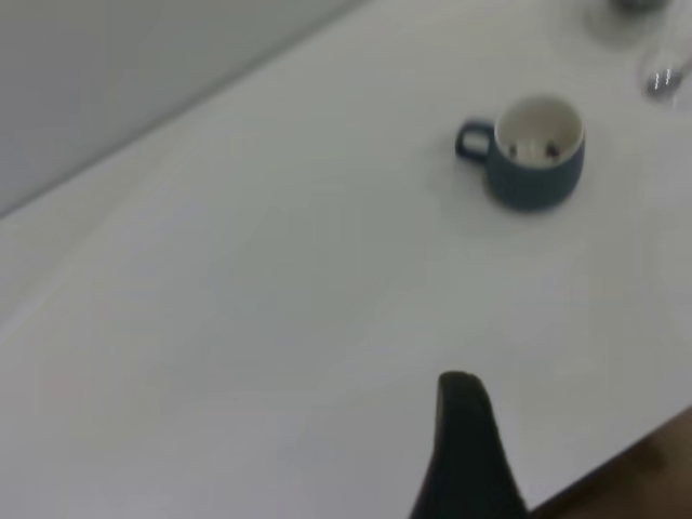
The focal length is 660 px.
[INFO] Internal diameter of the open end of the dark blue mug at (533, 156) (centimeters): 7.8 cm
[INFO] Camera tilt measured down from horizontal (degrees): 65 deg
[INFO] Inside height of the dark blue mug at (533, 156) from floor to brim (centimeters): 7.2 cm
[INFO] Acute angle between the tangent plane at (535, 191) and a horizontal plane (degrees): 87 deg
